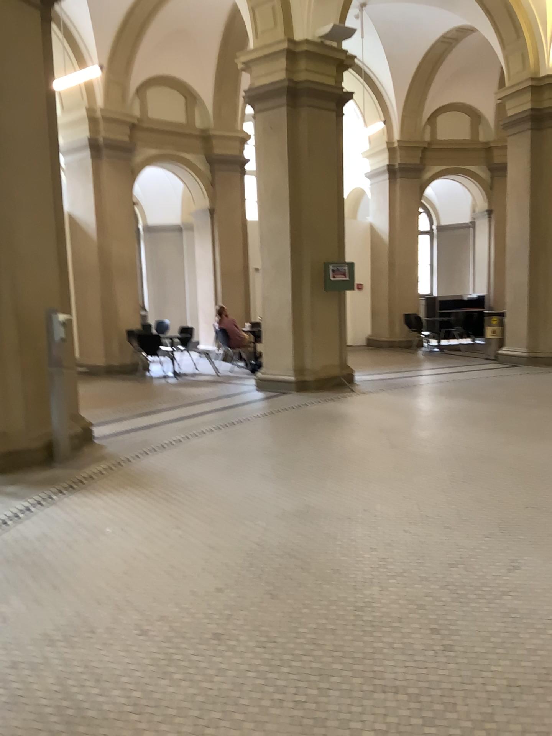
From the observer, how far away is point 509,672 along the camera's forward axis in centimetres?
226

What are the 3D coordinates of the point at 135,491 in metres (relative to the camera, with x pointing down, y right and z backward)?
(0.90, -1.02, -4.38)

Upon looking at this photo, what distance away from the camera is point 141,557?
3.32 m

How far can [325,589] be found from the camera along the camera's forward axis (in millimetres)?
2906

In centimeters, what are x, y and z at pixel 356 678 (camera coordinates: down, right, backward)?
(115, 29, -224)

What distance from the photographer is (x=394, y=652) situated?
94.1 inches

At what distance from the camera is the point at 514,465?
184 inches

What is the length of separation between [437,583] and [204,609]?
111 cm

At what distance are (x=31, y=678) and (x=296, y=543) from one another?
1.54 meters

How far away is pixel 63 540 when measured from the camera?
3586 millimetres

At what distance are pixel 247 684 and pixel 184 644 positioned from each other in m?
0.38

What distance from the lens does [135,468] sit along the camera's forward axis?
490 centimetres

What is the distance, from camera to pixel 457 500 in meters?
4.04

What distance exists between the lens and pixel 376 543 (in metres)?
3.41

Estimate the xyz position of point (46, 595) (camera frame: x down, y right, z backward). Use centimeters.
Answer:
(110, -111, -295)

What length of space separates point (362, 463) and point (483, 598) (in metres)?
2.15
